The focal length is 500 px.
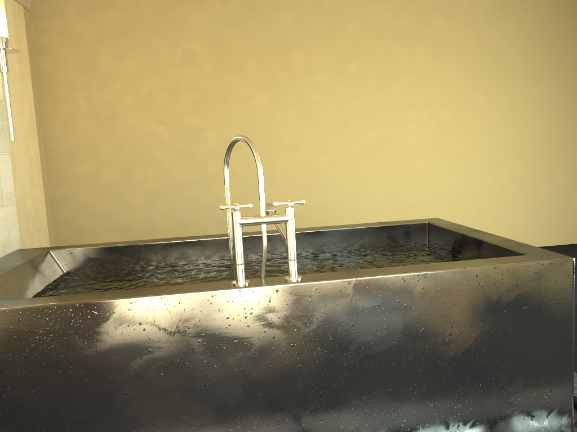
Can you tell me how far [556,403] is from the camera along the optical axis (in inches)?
66.0

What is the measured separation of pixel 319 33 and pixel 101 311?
12.9ft

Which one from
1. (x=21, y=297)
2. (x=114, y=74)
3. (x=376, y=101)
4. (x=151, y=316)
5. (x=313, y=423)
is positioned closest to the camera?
(x=151, y=316)

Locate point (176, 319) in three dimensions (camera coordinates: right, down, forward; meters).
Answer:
(-0.33, 0.33, 1.48)

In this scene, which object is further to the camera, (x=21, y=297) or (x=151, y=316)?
(x=21, y=297)

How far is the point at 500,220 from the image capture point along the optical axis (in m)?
5.20

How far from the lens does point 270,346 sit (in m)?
1.53

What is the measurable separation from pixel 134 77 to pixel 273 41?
1.34 metres

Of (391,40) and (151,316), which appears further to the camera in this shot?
(391,40)

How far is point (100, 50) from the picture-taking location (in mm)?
4534

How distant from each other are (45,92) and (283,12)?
2297 mm

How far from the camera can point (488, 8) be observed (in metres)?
4.95

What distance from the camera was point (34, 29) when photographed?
14.6ft

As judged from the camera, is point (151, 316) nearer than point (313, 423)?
Yes

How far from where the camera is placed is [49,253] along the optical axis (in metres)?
2.34

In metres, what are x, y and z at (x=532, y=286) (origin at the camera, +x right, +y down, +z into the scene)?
(0.79, 0.25, 1.62)

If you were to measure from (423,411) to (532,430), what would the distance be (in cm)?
40

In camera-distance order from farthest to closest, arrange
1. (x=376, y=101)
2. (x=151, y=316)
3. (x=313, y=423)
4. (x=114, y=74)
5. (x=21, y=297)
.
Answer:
(x=376, y=101)
(x=114, y=74)
(x=21, y=297)
(x=313, y=423)
(x=151, y=316)

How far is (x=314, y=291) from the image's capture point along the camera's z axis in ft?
5.02

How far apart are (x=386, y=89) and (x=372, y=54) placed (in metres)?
0.36

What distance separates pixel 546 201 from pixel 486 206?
664 millimetres

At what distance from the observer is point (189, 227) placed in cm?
480

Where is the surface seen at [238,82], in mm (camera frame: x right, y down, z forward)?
(-471, -1186, 4717)
